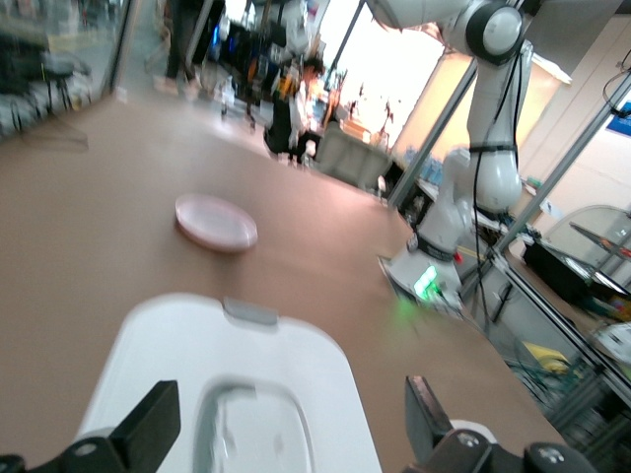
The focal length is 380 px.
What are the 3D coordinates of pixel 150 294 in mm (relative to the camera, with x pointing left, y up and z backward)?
(270, -86, -612)

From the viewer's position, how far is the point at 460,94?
156.0 cm

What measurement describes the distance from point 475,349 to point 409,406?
90.6 cm

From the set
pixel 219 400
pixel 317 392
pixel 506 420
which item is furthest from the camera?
pixel 506 420

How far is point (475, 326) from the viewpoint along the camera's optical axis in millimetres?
1064

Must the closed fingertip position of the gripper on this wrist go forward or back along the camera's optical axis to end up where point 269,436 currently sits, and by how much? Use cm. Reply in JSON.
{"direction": "forward", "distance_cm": 15.5}

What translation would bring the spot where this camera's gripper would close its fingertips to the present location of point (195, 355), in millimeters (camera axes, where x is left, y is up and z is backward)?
(104, -44, -190)

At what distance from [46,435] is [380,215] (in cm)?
136.5

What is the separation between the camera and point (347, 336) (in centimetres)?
75.7

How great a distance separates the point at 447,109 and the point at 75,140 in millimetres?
1352

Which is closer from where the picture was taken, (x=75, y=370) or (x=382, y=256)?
(x=75, y=370)

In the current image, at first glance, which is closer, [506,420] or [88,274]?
[88,274]

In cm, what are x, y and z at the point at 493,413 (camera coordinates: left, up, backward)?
(-34.7, -34.3, -75.2)

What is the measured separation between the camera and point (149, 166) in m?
1.02

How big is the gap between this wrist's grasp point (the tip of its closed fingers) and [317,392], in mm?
237

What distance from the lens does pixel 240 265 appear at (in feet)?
2.63

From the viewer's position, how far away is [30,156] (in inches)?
31.48

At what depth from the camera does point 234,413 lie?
32.2cm

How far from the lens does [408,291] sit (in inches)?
42.10

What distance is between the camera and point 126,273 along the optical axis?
627 millimetres

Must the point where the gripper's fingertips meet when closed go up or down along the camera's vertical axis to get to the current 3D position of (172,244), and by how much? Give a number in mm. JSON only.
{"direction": "up", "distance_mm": 54}

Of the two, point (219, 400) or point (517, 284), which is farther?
point (517, 284)

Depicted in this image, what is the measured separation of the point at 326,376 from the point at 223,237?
19.41 inches

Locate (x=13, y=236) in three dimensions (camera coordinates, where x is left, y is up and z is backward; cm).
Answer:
(47.3, 0.7, -58.7)

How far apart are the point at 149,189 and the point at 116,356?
654mm

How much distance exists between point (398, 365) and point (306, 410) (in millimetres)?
438

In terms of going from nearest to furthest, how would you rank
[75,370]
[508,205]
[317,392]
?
1. [317,392]
2. [75,370]
3. [508,205]
